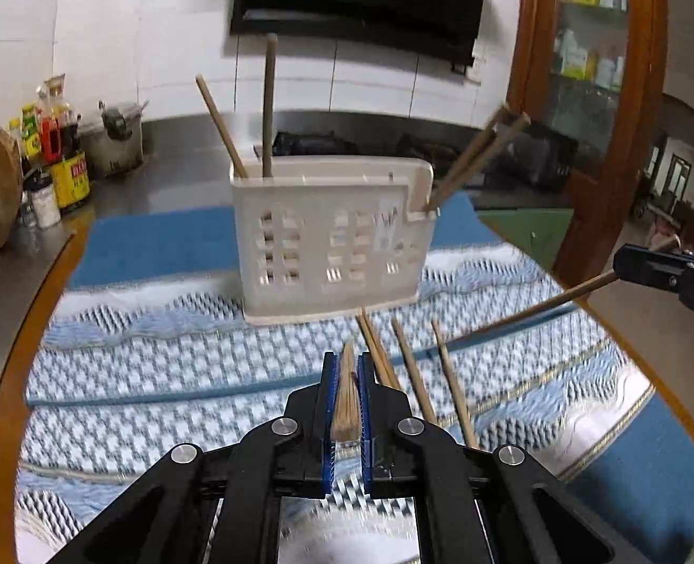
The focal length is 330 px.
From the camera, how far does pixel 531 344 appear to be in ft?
1.051

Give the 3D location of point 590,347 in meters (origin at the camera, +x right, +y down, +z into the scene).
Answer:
(0.309, 0.084, 0.325)

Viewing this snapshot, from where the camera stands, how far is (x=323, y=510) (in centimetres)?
17.7

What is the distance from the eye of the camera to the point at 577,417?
0.242m

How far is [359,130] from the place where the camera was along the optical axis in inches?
42.83

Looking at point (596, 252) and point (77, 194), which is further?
point (596, 252)

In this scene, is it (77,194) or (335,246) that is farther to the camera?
(77,194)

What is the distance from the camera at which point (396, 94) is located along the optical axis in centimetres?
107.3

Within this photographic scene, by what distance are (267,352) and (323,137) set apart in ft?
2.561

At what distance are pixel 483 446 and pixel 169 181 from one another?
79.3 cm

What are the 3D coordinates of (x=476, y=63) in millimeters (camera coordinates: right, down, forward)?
(549, -925, 1077)

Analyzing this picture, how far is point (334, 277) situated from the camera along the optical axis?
0.996ft

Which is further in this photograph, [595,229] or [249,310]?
[595,229]

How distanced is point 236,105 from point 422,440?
3.611ft

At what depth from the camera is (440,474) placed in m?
0.062

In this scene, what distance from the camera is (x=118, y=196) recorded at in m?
0.594

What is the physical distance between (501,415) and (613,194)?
117.6 centimetres

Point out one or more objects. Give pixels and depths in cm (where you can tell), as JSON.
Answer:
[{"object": "white slotted utensil holder", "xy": [329, 239], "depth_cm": 27.7}, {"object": "blue patterned cloth", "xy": [160, 361], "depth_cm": 25.3}, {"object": "wooden chopstick", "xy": [346, 398]}]
